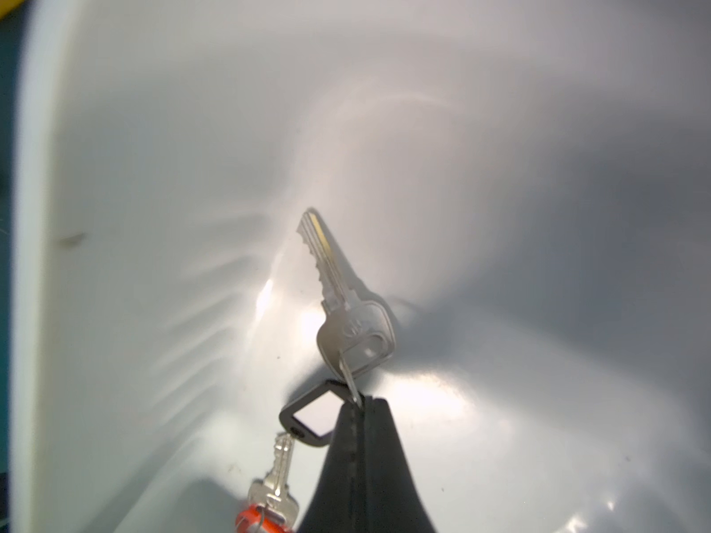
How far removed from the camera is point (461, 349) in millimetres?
98

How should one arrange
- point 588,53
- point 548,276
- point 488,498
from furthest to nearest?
point 488,498 → point 548,276 → point 588,53

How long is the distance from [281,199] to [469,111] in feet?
0.179

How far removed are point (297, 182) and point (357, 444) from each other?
6.7cm

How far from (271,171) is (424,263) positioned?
50 millimetres

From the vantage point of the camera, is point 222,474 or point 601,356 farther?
point 222,474

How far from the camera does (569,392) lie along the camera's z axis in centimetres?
9.2

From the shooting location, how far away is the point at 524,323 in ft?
0.292

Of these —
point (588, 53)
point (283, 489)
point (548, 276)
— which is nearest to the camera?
point (588, 53)

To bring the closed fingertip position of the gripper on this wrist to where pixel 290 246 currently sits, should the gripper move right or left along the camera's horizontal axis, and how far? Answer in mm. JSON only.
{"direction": "left", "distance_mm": 25}

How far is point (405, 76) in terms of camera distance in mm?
69

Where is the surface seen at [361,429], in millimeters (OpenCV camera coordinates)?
(1, 40, 81)

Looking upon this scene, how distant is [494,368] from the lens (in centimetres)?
9.6

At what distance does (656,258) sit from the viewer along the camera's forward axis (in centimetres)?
7.3

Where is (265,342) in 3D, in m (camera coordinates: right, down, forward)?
(-0.034, 0.026, 0.113)

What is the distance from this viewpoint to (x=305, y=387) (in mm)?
117

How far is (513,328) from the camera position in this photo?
0.297ft

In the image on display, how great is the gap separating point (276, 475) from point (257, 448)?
0.013 metres

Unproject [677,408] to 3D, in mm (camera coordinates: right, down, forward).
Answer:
(88, 36, 84)

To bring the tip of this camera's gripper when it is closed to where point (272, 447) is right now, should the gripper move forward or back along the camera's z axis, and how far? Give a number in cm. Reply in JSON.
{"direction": "forward", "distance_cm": 3.3}

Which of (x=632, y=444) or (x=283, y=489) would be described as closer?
(x=632, y=444)

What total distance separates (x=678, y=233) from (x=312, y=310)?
0.100 m

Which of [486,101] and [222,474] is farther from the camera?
[222,474]

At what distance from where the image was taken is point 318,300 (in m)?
0.102

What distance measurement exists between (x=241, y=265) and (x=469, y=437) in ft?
0.309

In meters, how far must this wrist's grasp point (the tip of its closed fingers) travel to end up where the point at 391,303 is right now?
0.038

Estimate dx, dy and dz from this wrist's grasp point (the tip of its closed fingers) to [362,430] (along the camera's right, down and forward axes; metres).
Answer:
(-0.002, -0.007, -0.016)
